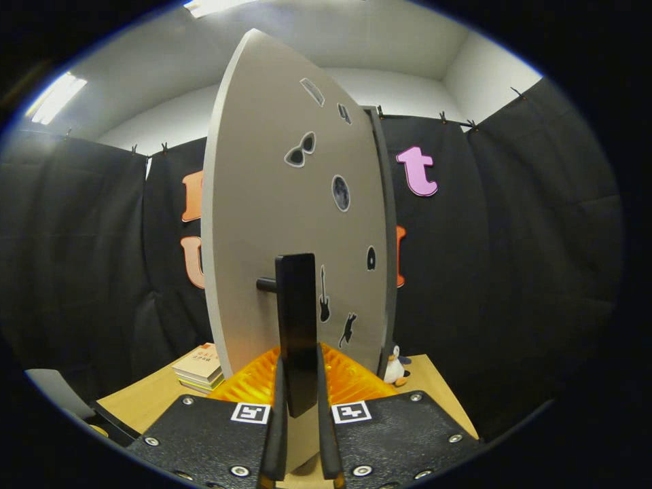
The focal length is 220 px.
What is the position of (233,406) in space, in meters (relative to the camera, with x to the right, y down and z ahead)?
(-0.033, 0.071, 0.057)

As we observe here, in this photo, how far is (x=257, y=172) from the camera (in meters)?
0.14

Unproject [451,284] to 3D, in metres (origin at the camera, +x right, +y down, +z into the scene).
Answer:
(0.540, 0.188, 0.828)

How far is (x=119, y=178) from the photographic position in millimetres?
759

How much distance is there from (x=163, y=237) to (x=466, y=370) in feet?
5.73

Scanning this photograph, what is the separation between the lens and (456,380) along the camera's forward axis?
2.540 ft

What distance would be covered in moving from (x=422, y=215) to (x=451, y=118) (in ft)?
2.48

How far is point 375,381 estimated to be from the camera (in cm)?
8.5

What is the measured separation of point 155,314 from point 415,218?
4.398 ft

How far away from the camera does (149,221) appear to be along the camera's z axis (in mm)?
914

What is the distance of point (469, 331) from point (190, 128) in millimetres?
1991

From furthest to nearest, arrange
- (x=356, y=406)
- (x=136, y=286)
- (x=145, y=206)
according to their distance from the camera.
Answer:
(x=145, y=206)
(x=136, y=286)
(x=356, y=406)

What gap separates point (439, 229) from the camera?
84.9cm

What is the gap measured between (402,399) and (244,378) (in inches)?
3.00

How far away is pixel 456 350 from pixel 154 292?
1.53 m

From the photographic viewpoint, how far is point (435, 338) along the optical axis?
0.82 m

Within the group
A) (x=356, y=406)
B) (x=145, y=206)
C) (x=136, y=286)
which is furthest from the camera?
(x=145, y=206)

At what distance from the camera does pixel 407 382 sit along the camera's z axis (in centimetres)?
59.8

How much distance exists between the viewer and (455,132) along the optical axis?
84.9 centimetres

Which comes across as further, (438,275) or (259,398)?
(438,275)

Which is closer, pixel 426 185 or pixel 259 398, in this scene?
pixel 259 398

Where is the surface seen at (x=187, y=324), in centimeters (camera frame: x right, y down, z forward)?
(-69.7, 47.0, 90.1)

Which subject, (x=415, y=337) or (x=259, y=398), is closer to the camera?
(x=259, y=398)
